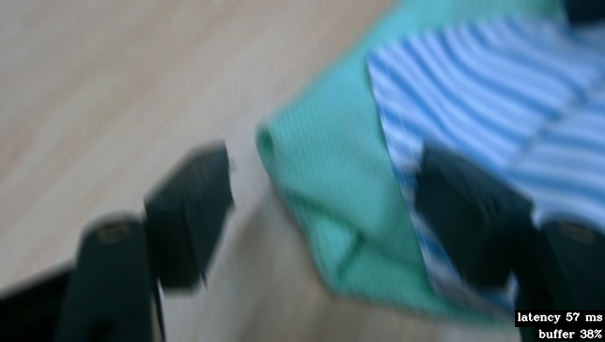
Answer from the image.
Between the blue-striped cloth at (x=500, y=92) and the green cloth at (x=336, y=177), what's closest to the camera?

the green cloth

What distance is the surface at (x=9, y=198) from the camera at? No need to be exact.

122 millimetres

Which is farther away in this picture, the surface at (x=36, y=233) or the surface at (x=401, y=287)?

the surface at (x=36, y=233)

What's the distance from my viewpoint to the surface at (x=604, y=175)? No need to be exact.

84 millimetres

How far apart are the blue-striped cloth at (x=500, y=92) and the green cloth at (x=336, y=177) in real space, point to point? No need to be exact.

73 millimetres

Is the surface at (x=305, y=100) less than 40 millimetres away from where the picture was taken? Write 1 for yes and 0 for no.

0

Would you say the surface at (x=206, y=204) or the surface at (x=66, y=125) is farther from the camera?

the surface at (x=66, y=125)

